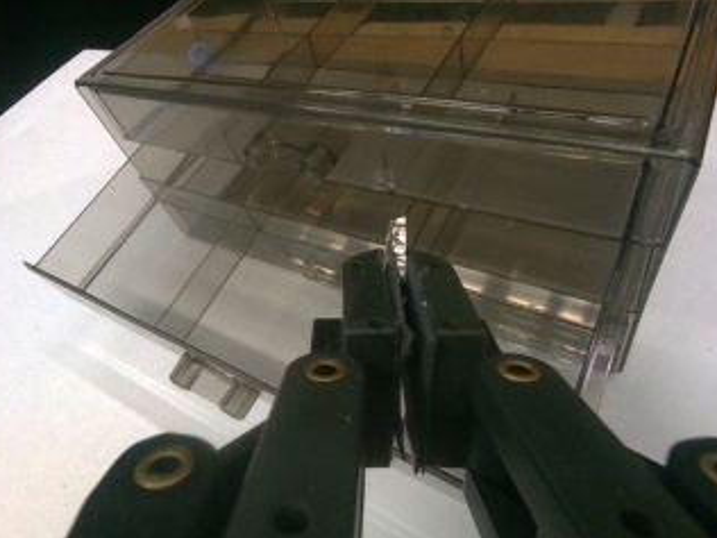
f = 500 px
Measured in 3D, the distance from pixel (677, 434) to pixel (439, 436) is 133 millimetres.
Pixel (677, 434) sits 170 millimetres from the camera.
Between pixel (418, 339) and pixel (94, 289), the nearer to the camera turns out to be pixel (418, 339).
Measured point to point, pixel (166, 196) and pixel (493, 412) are 220 millimetres apart.
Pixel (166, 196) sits 246 millimetres from the camera.
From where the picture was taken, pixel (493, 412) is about 67 millimetres away.
